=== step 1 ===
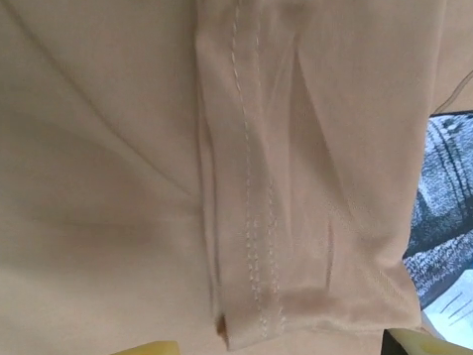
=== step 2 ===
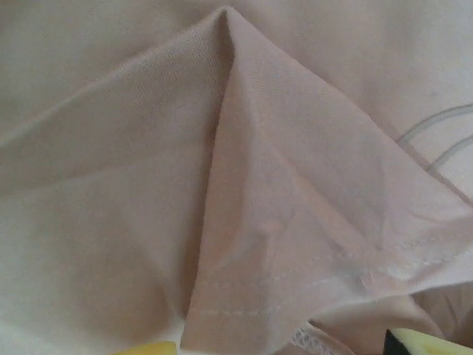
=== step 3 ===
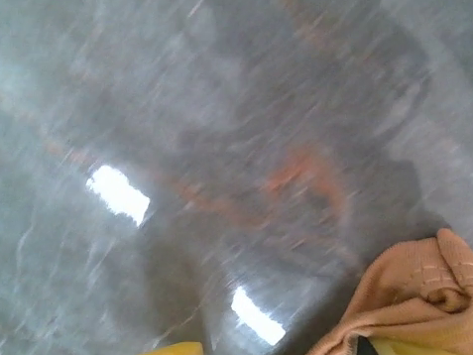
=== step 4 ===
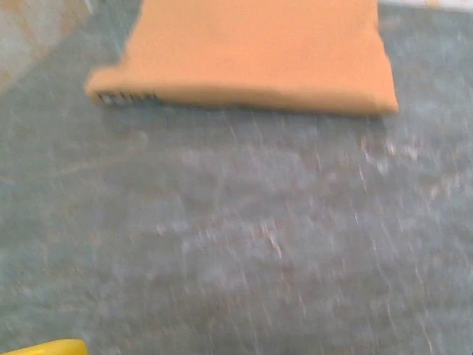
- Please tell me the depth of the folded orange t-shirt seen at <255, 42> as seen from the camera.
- approximately 28.0 cm
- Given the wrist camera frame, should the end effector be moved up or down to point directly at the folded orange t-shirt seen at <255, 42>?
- up
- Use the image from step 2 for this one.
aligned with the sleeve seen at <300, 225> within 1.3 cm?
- no
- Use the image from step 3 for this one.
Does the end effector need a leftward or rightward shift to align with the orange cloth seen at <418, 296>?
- right
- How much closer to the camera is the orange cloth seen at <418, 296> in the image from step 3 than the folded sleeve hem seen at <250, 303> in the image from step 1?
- 5.7 cm
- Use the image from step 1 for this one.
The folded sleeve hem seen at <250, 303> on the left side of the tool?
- yes
